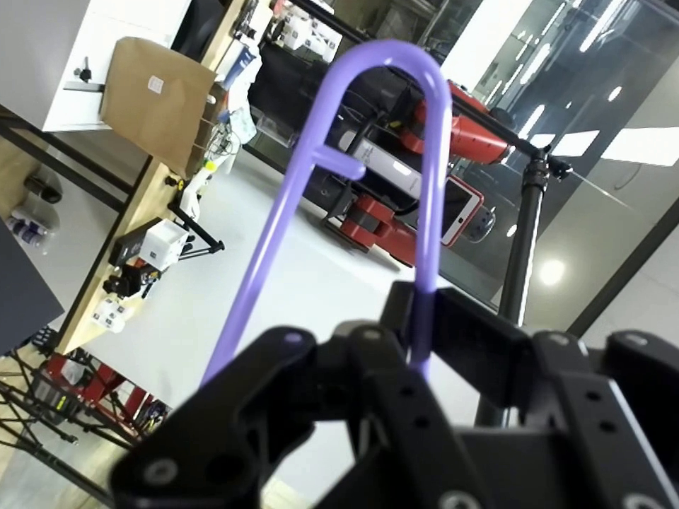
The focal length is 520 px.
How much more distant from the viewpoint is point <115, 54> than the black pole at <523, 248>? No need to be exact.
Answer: Approx. 0.8 m.
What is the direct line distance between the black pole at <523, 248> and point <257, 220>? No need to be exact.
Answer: Approx. 1.7 m.
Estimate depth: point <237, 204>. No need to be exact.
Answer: Approx. 2.2 m.
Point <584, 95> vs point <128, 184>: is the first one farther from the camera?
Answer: Yep.
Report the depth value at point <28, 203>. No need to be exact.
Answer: Approx. 2.3 m.
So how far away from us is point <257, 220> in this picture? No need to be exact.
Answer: Approx. 2.2 m.
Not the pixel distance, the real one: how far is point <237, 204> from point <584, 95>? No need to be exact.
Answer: Approx. 3.4 m.
